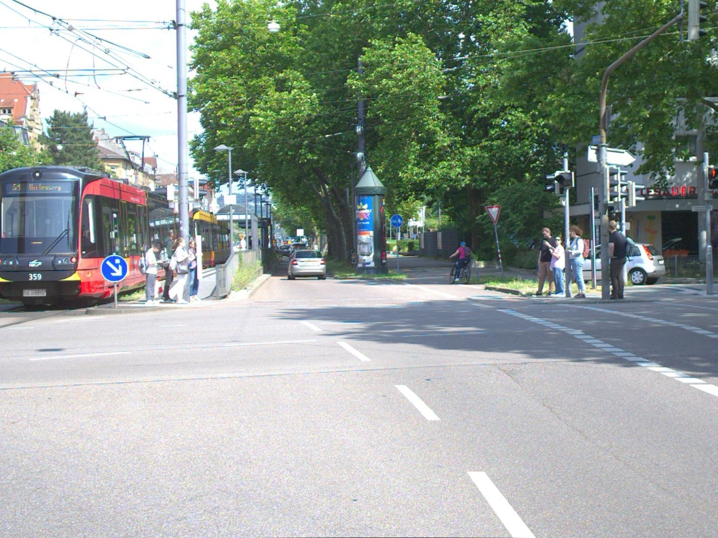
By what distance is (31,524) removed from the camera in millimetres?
8798

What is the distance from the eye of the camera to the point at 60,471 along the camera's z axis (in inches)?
422

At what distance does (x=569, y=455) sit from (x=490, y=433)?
134 cm

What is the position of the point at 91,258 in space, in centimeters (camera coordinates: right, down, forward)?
(-630, -25, 3636)

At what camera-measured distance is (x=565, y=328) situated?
2518cm

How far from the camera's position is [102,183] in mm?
37340

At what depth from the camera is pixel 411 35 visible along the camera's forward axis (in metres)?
77.7

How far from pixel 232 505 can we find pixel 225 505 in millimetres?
62

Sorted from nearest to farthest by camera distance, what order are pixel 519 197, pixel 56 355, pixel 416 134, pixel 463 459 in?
pixel 463 459 < pixel 56 355 < pixel 519 197 < pixel 416 134

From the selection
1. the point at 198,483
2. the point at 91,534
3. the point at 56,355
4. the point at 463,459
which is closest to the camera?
the point at 91,534

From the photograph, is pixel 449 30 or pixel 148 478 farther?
pixel 449 30

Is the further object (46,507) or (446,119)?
(446,119)

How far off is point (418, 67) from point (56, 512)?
67.9 meters

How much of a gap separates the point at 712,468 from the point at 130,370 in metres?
9.42

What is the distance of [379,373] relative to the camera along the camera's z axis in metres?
18.1

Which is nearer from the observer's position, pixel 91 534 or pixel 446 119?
pixel 91 534

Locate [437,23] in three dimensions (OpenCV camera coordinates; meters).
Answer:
(4.01, -12.43, 78.37)

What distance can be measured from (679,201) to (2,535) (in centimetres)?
6252

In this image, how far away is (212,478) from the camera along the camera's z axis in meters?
10.4

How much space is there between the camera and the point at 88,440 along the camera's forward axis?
12.4 meters

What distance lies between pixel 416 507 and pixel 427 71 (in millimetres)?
64988

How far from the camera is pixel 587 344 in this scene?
72.7 ft

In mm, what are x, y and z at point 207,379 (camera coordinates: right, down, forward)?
(-1721, 1254, 17547)
